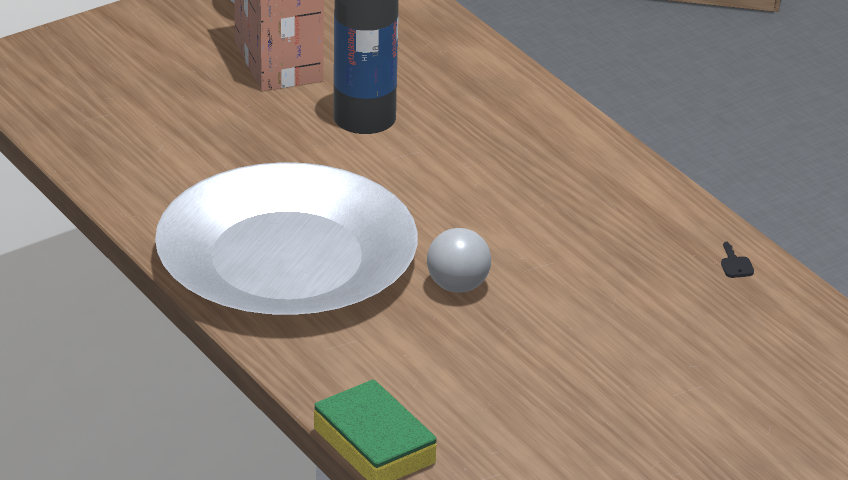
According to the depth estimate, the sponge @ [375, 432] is 2.41 metres from the camera.
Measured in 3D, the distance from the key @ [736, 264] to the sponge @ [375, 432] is 0.42 metres.
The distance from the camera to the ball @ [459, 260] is 2.57 metres.
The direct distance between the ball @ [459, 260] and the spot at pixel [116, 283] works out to 0.84 metres.
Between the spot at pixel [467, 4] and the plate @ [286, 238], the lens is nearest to the plate @ [286, 238].
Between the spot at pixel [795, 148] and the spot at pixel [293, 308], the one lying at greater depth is the spot at pixel [795, 148].
